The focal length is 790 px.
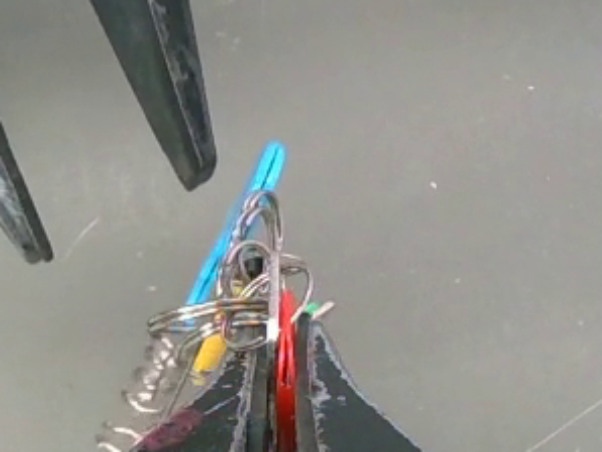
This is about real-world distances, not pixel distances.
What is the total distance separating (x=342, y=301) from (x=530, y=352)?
0.382 feet

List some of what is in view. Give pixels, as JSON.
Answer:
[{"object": "red key", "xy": [285, 406]}]

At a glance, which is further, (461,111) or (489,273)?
(461,111)

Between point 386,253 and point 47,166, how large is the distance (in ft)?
0.678

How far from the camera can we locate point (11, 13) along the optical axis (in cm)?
49.5

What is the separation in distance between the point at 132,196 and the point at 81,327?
82 millimetres

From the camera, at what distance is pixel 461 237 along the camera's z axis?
48.9cm

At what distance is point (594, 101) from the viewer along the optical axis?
21.32 inches

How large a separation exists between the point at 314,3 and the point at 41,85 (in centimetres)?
18.6

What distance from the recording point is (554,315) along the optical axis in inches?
18.90

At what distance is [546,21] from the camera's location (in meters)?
0.559

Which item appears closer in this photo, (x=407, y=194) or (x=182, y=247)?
(x=182, y=247)

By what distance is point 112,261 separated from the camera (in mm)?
449

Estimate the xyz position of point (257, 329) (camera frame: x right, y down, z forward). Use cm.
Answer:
(-0.7, 1.8, 13.5)

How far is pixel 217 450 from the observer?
86 millimetres

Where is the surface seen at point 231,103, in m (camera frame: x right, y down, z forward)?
(-0.044, -0.076, 0.497)

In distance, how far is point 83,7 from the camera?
0.505m
